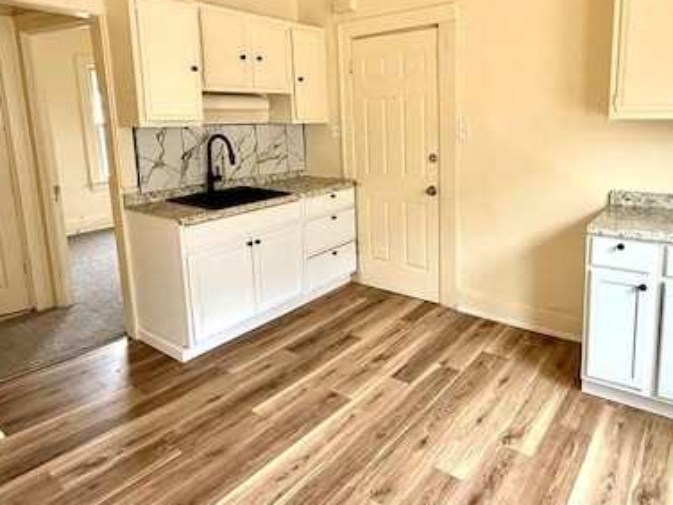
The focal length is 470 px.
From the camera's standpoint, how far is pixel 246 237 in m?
3.11

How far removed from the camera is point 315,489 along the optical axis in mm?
2027

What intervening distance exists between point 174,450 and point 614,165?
261cm

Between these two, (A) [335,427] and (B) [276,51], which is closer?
(A) [335,427]

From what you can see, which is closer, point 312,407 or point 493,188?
point 312,407

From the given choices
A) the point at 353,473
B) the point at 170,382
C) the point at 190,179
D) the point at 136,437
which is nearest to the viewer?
the point at 353,473

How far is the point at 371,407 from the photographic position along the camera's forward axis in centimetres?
248

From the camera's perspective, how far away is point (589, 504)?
5.84 ft

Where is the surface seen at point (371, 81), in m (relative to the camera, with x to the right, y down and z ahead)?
(0.27, -1.30, 3.43)

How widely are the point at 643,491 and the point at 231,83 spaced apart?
307 cm

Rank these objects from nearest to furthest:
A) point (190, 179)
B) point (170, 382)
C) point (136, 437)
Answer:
1. point (136, 437)
2. point (170, 382)
3. point (190, 179)

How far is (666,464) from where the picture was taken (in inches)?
74.7

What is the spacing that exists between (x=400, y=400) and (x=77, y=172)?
573 cm

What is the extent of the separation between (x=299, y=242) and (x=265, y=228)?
1.11 ft

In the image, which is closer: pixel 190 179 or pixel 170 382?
pixel 170 382

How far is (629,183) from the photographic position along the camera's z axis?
2.38 meters

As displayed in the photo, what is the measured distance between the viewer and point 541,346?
9.38 feet

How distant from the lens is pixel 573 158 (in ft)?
8.40

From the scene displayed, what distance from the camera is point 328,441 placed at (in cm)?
228

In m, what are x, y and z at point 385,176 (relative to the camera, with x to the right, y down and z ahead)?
(0.40, -0.60, 3.57)

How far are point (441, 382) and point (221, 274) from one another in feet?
4.73

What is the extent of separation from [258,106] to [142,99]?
859mm

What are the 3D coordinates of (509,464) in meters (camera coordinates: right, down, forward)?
(0.74, 0.87, 2.01)
